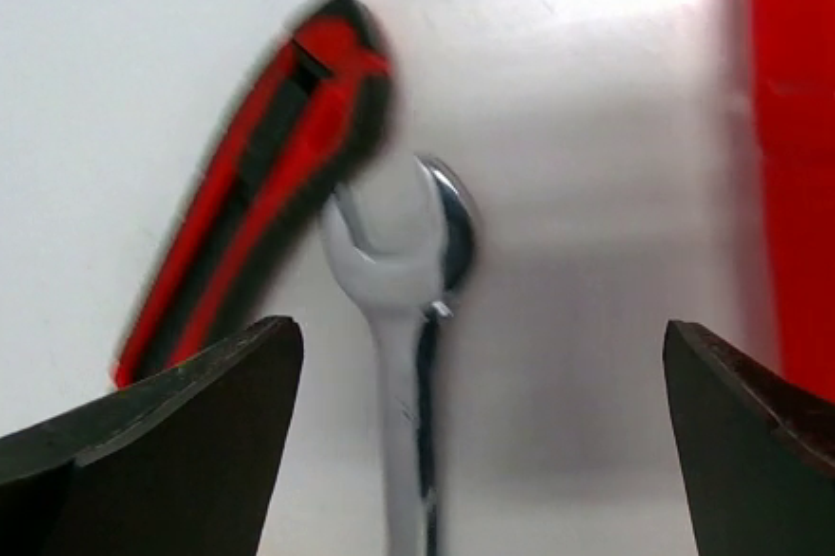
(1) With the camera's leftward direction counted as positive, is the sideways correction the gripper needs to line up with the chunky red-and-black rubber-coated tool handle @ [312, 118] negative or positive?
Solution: positive
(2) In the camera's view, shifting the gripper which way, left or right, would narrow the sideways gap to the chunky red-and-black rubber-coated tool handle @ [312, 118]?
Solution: left
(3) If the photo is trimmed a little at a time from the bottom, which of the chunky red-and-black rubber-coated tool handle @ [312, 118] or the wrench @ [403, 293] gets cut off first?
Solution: the wrench
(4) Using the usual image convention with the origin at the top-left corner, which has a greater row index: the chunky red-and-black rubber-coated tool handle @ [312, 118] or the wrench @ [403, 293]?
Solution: the wrench
